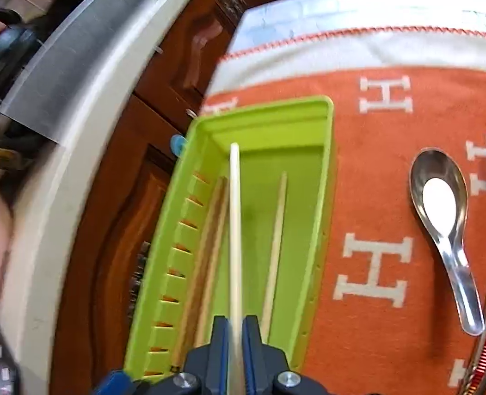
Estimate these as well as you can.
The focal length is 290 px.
<question>How far from the camera would you say the orange cloth near <380, 126> is?
[A] 19.7 cm
[B] 57.4 cm
[C] 33.7 cm
[D] 11.6 cm</question>
<answer>A</answer>
<question>distance the green tray near <317, 126> and the orange cloth near <380, 126>
[A] 2.4 cm
[B] 5.2 cm
[C] 3.6 cm</question>
<answer>B</answer>
<question>From where this photo was taken, how far away is the green tray near <317, 126>?
[A] 11.0 cm
[B] 19.6 cm
[C] 34.8 cm</question>
<answer>B</answer>
<question>Hey, which is nearer the camera, the spot at <313, 250> or the spot at <398, 211>?
[A] the spot at <398, 211>
[B] the spot at <313, 250></question>
<answer>B</answer>
<question>Depth estimate for the spot at <202, 250>, please.
[A] 11.7 cm
[B] 22.0 cm</question>
<answer>B</answer>
<question>Work out which of the spot at <57, 377> and the spot at <203, 351> is closer to the camera.
[A] the spot at <57, 377>
[B] the spot at <203, 351></question>
<answer>B</answer>
